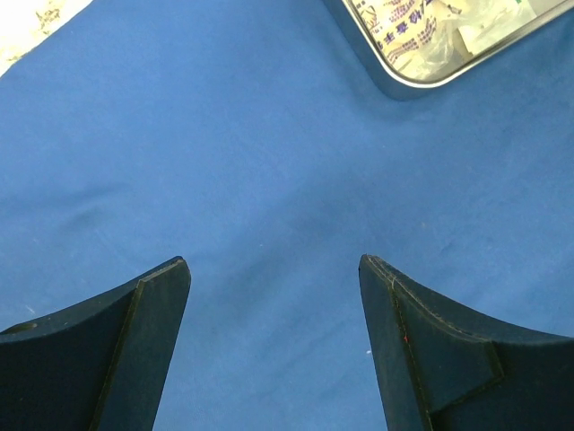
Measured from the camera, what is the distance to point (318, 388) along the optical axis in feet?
0.81

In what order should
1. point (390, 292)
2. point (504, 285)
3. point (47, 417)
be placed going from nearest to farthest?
point (47, 417), point (390, 292), point (504, 285)

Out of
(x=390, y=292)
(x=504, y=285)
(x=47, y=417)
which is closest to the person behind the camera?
(x=47, y=417)

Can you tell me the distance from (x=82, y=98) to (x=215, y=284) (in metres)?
0.17

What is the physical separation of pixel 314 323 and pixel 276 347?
32 millimetres

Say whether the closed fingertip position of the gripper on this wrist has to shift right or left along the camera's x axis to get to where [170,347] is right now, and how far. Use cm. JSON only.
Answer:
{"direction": "left", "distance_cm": 3.6}

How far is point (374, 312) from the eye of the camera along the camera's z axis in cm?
12.5

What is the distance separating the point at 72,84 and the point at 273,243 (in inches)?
7.71

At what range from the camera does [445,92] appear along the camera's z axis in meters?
0.25

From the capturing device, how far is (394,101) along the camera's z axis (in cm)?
25.2

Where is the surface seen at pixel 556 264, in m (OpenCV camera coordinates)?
(0.184, 0.030, 0.241)

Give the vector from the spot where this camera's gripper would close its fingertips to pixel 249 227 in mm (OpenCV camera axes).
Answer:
(-22, -13, 105)

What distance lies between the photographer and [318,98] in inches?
10.04

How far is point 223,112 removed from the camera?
10.17 inches

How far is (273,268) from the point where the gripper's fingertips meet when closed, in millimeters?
105

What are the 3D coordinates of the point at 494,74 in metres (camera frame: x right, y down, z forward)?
(0.146, -0.104, 0.248)

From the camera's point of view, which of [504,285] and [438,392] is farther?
[504,285]

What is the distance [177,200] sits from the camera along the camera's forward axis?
0.846ft

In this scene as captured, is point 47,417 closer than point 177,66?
Yes

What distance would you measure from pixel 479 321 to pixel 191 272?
21.1cm

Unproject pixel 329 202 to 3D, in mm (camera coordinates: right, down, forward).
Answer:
(28, -13, 252)

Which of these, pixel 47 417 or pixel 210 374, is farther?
pixel 210 374

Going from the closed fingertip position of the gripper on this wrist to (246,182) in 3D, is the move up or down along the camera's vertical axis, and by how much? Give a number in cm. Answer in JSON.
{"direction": "up", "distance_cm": 4.6}

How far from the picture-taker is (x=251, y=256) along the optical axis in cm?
25.3

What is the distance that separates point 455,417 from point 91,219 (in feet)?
0.87

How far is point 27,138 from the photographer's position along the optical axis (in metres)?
0.27

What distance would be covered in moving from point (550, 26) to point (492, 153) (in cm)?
9.9
